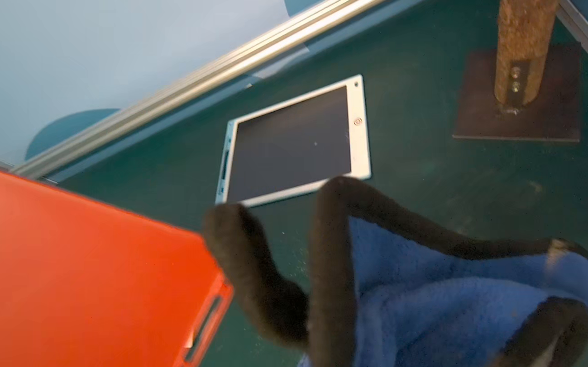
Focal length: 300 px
Prompt: Find the depth of the surface at (541, 23). Reply in plain English.
Response: Seen from the camera, the surface at (541, 23) lies at a depth of 0.249 metres.

Prompt: Compare the depth of the surface at (270, 212) and the surface at (327, 187); which is closer to the camera? Reply in plain English.
Response: Comparing the surface at (270, 212) and the surface at (327, 187), the smaller distance from the camera belongs to the surface at (327, 187).

Prompt: Please report the distance between the lens and the surface at (164, 181). Reply in plain English.
Response: Along the camera's viewing axis, the surface at (164, 181) is 0.676 metres out.

Prompt: Estimate the distance from the camera to the surface at (446, 91). Reply in plain English.
Response: Relative to the camera, the surface at (446, 91) sits at a depth of 0.425 metres.

